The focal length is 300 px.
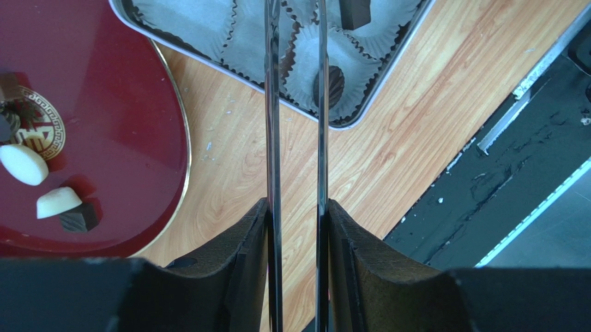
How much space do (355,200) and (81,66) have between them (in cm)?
27.3

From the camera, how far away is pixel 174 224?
31.4 centimetres

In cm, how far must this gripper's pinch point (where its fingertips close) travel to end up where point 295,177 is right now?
14.9

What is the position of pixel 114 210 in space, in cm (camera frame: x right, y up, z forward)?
(-18.8, -4.3, 30.1)

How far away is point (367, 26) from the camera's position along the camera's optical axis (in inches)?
8.57

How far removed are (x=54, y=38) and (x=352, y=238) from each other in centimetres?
28.1

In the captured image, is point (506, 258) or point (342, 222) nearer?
point (342, 222)

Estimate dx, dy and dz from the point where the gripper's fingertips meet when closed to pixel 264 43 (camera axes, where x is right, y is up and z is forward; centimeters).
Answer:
(-2.6, 11.4, 7.8)

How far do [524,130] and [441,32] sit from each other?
0.131 m

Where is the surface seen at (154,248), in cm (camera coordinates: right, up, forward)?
(-15.9, -8.7, 32.6)

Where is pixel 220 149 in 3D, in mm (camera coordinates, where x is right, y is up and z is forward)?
(-75, 19, 282)

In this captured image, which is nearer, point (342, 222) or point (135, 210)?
point (342, 222)

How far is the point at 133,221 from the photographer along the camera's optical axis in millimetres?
307

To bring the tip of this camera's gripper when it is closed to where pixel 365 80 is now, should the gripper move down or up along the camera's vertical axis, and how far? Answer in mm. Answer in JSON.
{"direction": "up", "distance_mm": 86}

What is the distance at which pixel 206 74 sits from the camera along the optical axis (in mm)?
254

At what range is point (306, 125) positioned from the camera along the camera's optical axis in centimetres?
27.6

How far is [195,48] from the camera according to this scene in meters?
0.208

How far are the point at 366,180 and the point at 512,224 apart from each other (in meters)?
0.178

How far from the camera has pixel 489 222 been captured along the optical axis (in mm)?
326

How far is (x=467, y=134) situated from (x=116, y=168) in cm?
33.8

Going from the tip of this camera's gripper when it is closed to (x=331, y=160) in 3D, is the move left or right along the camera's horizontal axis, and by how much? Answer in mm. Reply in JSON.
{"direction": "right", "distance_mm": 32}

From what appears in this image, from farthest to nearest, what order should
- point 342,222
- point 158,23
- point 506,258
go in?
point 506,258
point 158,23
point 342,222

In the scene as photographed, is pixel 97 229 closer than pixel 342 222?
No

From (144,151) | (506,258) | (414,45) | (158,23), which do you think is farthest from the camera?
(506,258)

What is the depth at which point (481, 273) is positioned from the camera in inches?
1.30

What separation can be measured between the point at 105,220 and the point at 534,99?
434 millimetres

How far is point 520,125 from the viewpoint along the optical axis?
28.3 centimetres
